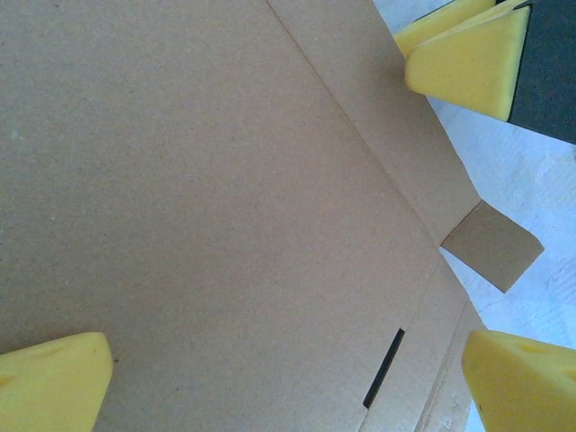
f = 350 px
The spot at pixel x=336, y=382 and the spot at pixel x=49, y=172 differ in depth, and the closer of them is the spot at pixel x=49, y=172.
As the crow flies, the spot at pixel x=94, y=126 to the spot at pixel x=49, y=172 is 0.7in.
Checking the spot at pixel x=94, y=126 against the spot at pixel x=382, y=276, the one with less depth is the spot at pixel x=94, y=126.
